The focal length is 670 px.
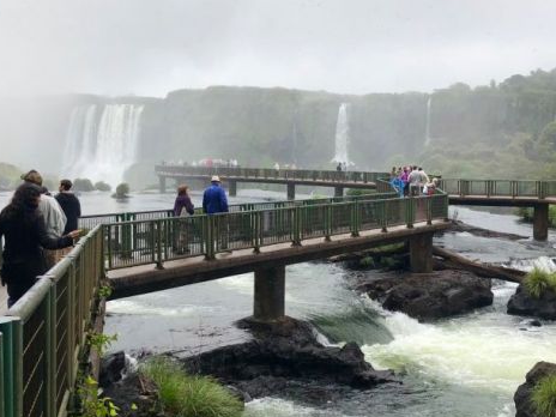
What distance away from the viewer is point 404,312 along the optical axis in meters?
18.4

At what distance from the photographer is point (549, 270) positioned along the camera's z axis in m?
24.4

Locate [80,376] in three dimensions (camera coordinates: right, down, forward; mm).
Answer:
(-1916, 1637, 6429)

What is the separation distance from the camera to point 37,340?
3659mm

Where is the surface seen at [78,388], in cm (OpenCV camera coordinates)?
(-177, 160, 588)

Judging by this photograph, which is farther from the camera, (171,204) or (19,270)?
(171,204)

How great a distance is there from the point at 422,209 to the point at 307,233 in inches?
269

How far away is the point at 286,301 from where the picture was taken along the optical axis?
19766 millimetres

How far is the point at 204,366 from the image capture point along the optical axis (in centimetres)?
1324

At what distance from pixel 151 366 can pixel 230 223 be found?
15.4ft

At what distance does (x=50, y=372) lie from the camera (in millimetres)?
4036

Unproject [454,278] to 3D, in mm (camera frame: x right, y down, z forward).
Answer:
(5397, 2143, 20418)

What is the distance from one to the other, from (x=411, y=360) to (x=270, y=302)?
362 centimetres

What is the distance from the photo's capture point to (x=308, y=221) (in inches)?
696

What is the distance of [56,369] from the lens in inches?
176

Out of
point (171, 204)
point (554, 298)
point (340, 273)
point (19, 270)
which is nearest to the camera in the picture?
point (19, 270)

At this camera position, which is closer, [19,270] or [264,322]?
[19,270]

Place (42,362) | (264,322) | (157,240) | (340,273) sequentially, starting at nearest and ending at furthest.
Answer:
(42,362) < (157,240) < (264,322) < (340,273)

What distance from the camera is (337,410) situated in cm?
1197

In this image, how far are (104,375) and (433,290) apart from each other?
10715mm

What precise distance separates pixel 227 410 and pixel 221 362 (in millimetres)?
3540

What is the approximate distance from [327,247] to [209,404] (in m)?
8.46
